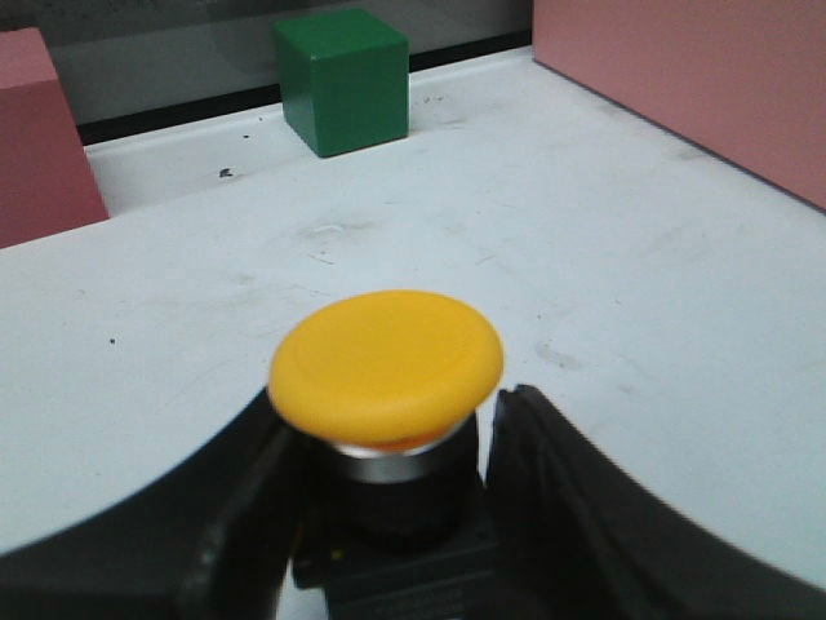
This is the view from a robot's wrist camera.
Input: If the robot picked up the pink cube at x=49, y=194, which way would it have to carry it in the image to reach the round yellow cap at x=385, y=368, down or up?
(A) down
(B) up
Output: A
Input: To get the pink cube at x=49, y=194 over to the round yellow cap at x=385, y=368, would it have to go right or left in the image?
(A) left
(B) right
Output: B
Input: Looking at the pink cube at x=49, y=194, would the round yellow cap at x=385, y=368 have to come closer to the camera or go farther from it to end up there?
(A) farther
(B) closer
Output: A
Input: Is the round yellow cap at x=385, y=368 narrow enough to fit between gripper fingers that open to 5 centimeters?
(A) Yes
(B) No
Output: A
